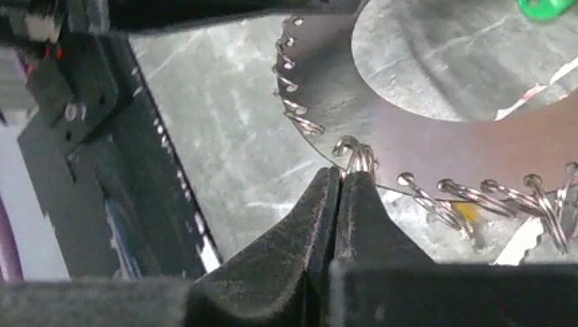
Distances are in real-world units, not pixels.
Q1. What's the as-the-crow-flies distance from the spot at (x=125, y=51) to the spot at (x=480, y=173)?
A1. About 28.1 cm

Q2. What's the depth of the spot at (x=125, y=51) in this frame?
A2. About 37.6 cm

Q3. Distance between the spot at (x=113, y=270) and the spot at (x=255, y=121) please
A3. About 13.6 cm

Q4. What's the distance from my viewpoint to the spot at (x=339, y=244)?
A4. About 9.5 cm

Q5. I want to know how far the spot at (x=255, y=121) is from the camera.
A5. About 31.2 cm

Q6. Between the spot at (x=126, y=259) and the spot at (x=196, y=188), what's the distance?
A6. About 6.8 cm

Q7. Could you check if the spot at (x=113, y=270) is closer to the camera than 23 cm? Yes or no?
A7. No

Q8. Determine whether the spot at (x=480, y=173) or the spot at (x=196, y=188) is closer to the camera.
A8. The spot at (x=480, y=173)

